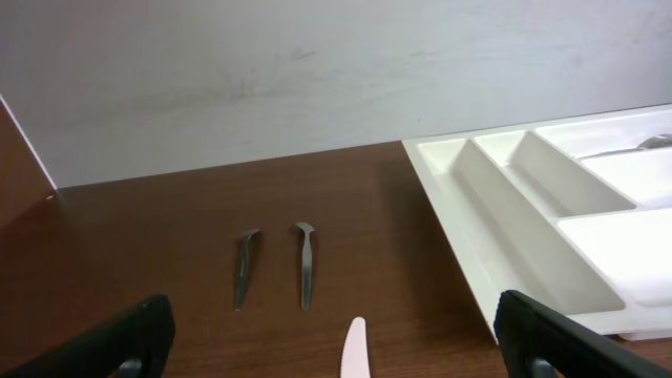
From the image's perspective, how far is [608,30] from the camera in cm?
54.4

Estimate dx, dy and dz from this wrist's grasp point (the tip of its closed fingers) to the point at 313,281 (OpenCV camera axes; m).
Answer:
(-0.023, 0.058, 0.247)

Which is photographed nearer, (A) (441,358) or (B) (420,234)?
(A) (441,358)

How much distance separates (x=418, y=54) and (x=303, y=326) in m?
0.455

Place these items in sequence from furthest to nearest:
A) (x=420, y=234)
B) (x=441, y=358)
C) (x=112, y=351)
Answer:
(x=420, y=234)
(x=441, y=358)
(x=112, y=351)

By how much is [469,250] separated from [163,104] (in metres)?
0.542

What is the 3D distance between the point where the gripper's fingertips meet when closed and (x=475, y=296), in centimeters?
18.1

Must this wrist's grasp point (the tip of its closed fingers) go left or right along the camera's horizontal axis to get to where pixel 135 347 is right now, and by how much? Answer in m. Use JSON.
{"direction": "left", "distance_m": 0.046}

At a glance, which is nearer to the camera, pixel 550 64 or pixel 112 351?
pixel 112 351

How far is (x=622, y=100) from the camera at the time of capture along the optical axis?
598 mm

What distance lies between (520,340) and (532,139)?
441mm

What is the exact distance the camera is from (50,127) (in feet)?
1.952

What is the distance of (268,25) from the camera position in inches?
20.78

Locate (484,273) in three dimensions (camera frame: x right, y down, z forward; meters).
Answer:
(0.113, 0.064, 0.261)

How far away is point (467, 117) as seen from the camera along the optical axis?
1.984ft

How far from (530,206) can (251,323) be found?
286mm

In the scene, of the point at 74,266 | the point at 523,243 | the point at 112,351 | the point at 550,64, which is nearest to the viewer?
the point at 112,351

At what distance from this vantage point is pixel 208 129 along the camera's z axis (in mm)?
603

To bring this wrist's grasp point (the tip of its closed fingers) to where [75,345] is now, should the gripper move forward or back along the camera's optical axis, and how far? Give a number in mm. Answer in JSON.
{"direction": "back", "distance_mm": 31}

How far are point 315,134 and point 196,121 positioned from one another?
8.23 inches

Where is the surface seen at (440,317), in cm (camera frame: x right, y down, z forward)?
(8.7, 10.7, 28.6)

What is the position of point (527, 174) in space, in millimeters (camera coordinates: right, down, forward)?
(254, -20, 452)

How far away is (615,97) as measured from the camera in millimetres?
594

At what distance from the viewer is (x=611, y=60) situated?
566mm

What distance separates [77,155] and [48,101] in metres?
0.101

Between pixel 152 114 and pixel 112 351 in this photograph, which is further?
pixel 152 114

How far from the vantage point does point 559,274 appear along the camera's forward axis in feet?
0.952
